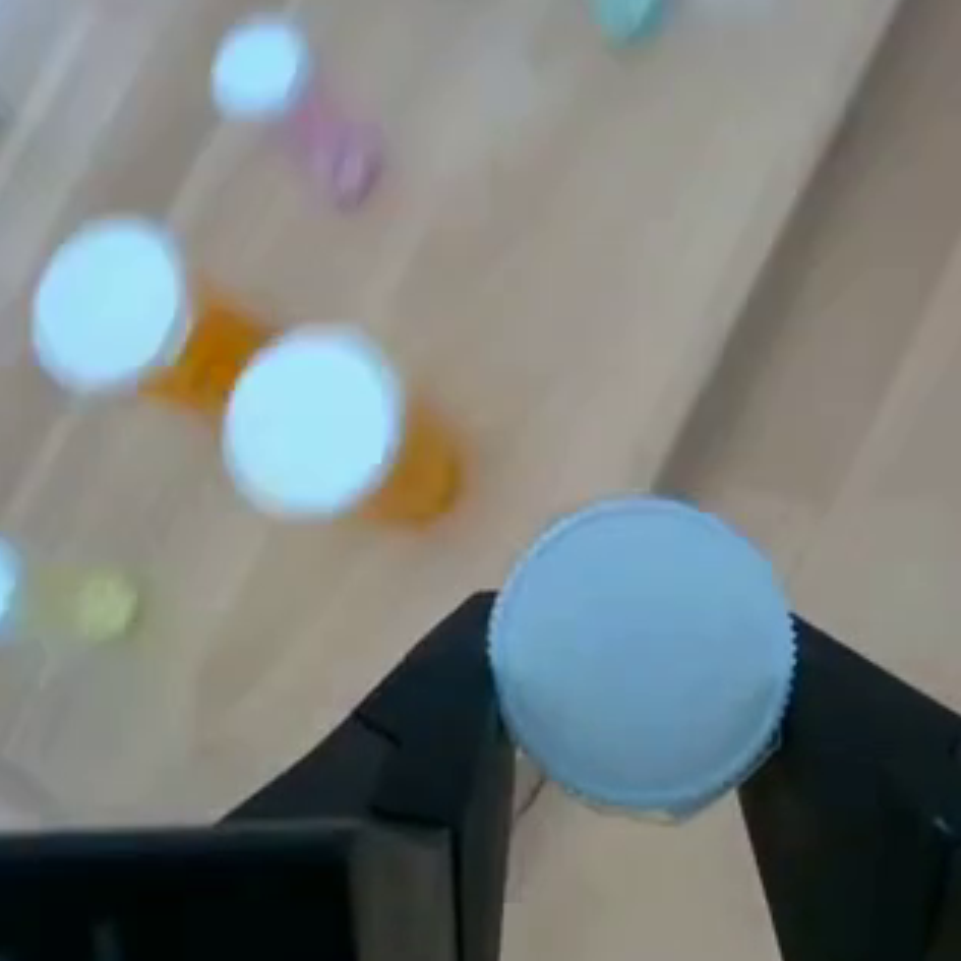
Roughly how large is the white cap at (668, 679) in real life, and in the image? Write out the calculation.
True size ~ 2.7 cm
Endpoints: (534, 545), (754, 765)
Size in pixels = sqrt((754 - 534)**2 + (765 - 545)**2) = 311 px
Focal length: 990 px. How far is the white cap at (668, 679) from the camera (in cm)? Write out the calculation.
Distance = focal length * true size / size in pixels = 990 * 2.7 / 311 = 8.6 cm
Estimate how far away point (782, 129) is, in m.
0.299
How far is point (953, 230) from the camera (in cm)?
32.6
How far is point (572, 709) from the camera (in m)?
0.086
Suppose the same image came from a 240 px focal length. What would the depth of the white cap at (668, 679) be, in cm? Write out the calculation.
Distance = focal length * true size / size in pixels = 240 * 2.7 / 311 = 2.1 cm
